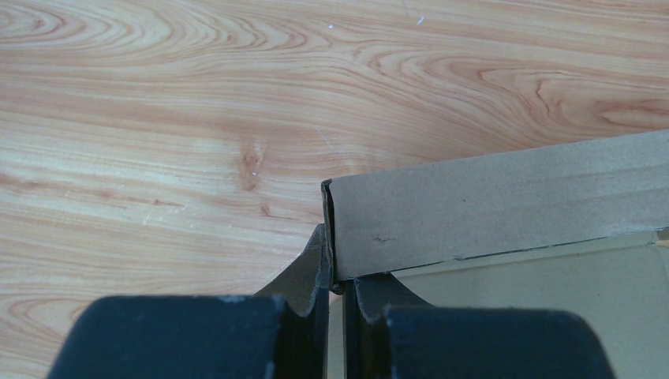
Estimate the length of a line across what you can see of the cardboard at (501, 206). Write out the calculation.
Physical size ~ 2.9 cm
Endpoints: (493, 154), (508, 251)
Size in pixels = sqrt((508 - 493)**2 + (251 - 154)**2) = 98 px
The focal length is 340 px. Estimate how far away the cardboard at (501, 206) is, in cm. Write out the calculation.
Depth = focal length * physical size / size in pixels = 340 * 2.9 / 98 = 10.1 cm
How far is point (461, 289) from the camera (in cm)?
21.3
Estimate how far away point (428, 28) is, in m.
0.242
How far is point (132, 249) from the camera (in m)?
0.230
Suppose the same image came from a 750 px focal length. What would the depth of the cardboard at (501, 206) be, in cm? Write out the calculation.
Depth = focal length * physical size / size in pixels = 750 * 2.9 / 98 = 22.2 cm
